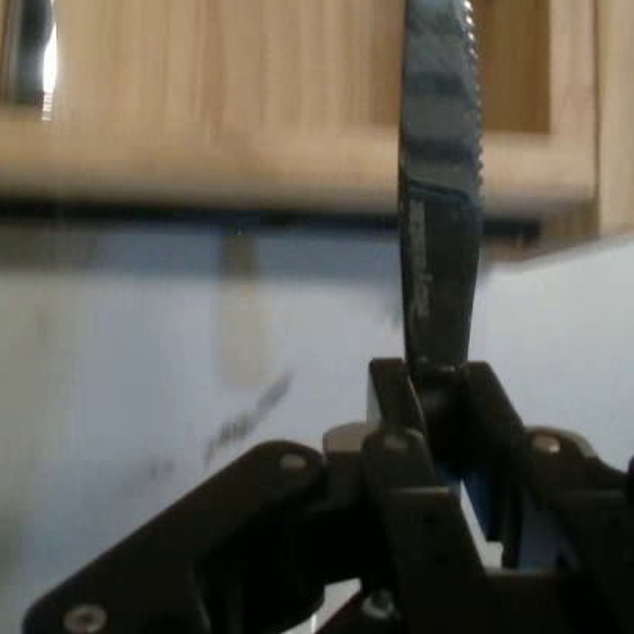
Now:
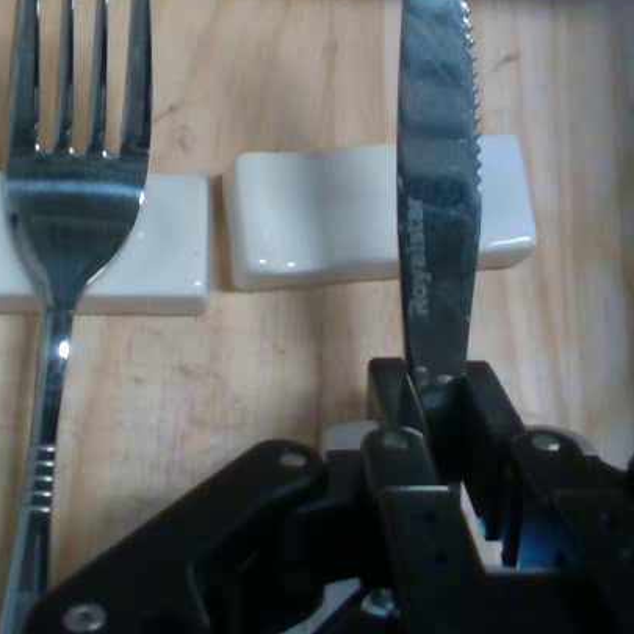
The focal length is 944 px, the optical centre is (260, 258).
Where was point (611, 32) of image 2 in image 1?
out of view
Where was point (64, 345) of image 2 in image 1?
out of view
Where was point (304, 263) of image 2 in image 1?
out of view
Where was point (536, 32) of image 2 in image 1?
out of view
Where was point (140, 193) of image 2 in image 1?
out of view
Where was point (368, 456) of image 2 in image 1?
on the gripper
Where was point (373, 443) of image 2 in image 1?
on the gripper
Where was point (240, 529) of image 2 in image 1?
on the gripper
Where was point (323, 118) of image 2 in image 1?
out of view
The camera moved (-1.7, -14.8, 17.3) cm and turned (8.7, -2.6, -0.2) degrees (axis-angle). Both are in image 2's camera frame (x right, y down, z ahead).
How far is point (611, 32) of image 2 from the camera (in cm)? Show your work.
Match in image 1: out of view, so can't triangulate
Estimated depth ~ 27.3 cm
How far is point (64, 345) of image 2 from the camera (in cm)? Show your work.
Match in image 1: out of view, so can't triangulate
Estimated depth ~ 22.2 cm
